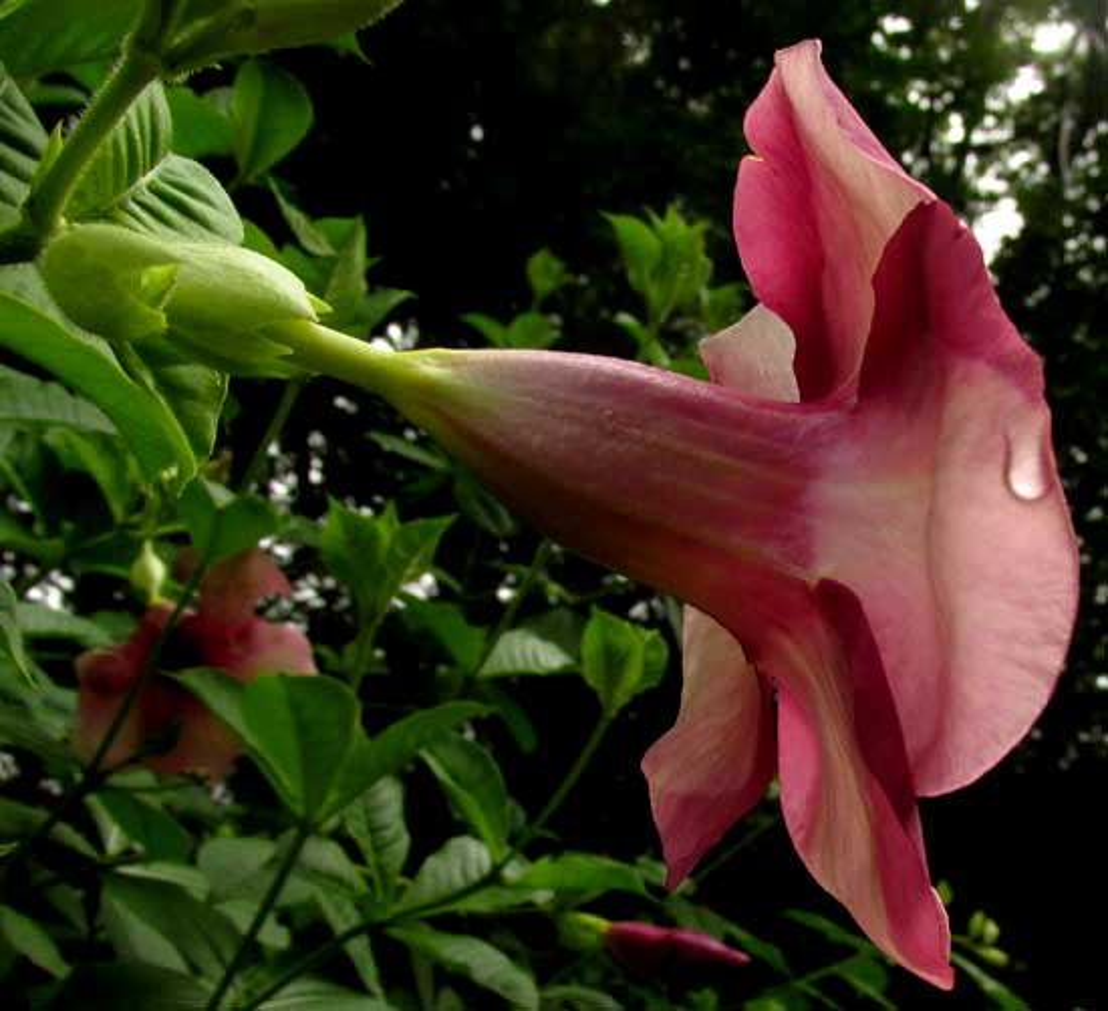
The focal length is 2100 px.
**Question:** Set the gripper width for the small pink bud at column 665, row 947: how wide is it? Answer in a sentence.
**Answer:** The small pink bud at column 665, row 947 measures 0.8 cm across.

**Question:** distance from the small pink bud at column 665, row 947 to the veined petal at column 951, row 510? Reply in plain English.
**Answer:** Straight-line distance, the small pink bud at column 665, row 947 to the veined petal at column 951, row 510: 22.0 cm.

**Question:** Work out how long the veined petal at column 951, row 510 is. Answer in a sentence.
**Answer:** Tip to tip, the veined petal at column 951, row 510 measures about 4.0 cm.

